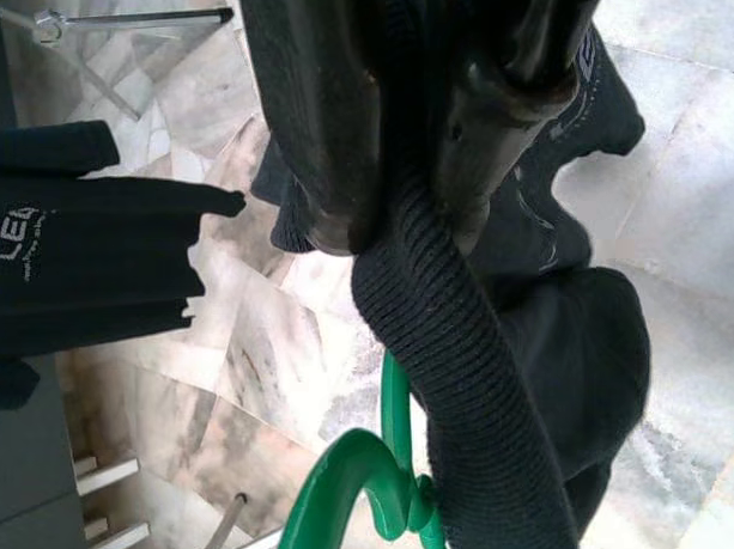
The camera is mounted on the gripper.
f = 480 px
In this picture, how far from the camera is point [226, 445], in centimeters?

I'd say 115cm.

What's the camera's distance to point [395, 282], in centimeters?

It's 8cm away.

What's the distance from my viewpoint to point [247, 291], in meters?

Roughly 1.08m.

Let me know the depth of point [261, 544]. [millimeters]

Looks like 792mm.

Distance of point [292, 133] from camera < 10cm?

Yes.

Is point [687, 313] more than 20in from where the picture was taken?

Yes.

